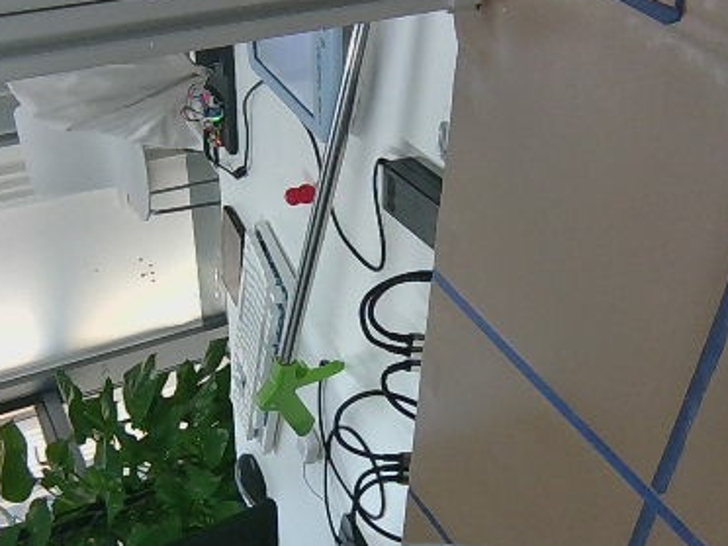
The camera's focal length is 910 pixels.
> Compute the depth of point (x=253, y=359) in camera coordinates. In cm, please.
130.7 cm.
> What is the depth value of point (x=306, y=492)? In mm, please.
1345 mm.
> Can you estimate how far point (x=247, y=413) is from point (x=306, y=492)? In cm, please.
16.7 cm.
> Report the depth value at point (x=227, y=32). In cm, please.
46.0 cm.
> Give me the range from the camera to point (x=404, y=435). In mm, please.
965 mm.
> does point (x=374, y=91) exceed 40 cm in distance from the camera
Yep.
